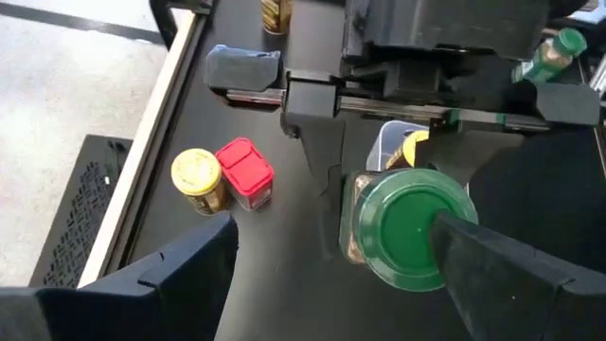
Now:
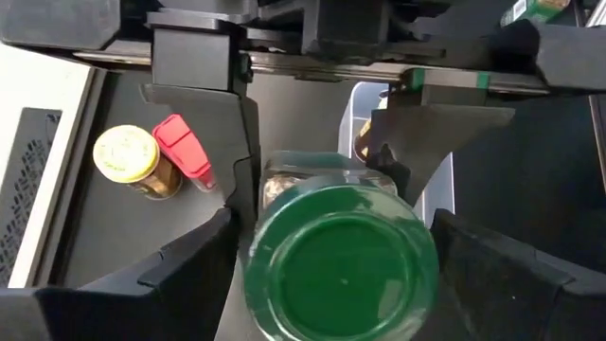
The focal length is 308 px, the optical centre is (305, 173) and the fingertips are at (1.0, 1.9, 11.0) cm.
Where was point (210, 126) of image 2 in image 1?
[320, 142]
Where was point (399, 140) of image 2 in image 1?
[440, 158]
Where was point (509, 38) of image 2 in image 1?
[516, 91]
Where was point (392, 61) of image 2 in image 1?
[436, 104]
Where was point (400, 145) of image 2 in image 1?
[441, 161]
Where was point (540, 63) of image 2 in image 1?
[539, 107]
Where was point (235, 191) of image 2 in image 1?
[328, 187]
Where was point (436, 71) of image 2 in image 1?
[467, 111]
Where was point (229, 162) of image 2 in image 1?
[326, 168]
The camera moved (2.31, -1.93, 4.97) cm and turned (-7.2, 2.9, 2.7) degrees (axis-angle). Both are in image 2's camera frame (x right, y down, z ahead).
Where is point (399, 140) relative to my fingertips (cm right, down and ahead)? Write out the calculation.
Match in image 1: (440, 158)
Lens distortion: small
Without the rotation = (440, 158) rotated by (7.2, -2.9, -2.7) degrees = (422, 113)
Parallax in y = 113 - 140 = -27 px
Pixels from centre = 113 - 173 = -60 px
Depth = (focal length · move down - pixels from centre · move ahead) / parallax = (308 · (-1.93) - (-60) · 4.97) / (-27) = (-594.44 - (-298.2)) / (-27) = -296.24 / (-27) = 11.0 cm
Right of the camera = (x - centre x) · depth / focal length = (399 - 305) · 11.0 / 308 = 3.4 cm
Down from the camera = (y - centre y) · depth / focal length = (140 - 173) · 11.0 / 308 = -1.2 cm
From the fingertips = (right, down, depth) - fingertips = (3.4, -1.2, 11.0) - (1.0, 1.9, 11.0) = (2.4, -3.1, 0.0) cm
Between the fingers? no
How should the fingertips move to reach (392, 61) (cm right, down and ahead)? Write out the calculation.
Match in image 1: (436, 104)
Lens distortion: small, but the parallax is too slight for a reliable depth
Depth ≈ 10.6 cm
Right of the camera = (x - centre x) · depth / focal length = (392 - 305) · 10.6 / 308 = 3.0 cm
Down from the camera = (y - centre y) · depth / focal length = (61 - 173) · 10.6 / 308 = -3.9 cm
From the fingertips = (right, down, depth) - fingertips = (3.0, -3.9, 10.6) - (1.0, 1.9, 11.0) = (2.0, -5.8, -0.4) cm
Between the fingers? no
